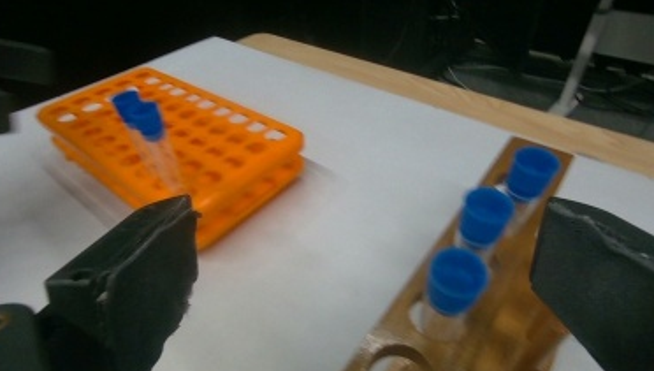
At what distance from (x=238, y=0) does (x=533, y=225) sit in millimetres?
1505

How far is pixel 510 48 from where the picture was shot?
5.318 ft

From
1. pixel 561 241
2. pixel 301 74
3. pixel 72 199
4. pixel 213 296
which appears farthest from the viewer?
pixel 301 74

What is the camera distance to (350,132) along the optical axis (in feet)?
1.29

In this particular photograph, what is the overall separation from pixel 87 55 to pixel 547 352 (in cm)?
111.6

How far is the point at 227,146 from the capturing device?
0.981 ft

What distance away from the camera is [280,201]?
319mm

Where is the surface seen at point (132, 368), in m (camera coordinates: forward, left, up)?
(0.063, 0.033, -0.031)

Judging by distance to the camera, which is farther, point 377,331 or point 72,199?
point 72,199

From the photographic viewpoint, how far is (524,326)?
0.691 ft

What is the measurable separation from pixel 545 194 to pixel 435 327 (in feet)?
0.34

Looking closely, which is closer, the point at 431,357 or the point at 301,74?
the point at 431,357

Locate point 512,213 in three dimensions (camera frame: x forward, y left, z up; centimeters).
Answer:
(12.8, -6.2, -0.9)

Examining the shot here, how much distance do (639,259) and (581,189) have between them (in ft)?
0.98

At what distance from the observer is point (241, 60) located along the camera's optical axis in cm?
54.9

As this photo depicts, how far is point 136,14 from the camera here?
104.6 centimetres

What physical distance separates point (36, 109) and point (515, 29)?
1.66 meters

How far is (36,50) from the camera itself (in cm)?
26.5

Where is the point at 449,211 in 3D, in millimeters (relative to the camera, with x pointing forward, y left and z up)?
(302, -97, -21)

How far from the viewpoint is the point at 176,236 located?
7.7 centimetres

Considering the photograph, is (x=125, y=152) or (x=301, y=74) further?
(x=301, y=74)

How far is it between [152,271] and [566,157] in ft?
0.73

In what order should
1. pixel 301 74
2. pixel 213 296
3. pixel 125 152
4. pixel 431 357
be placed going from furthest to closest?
1. pixel 301 74
2. pixel 125 152
3. pixel 213 296
4. pixel 431 357
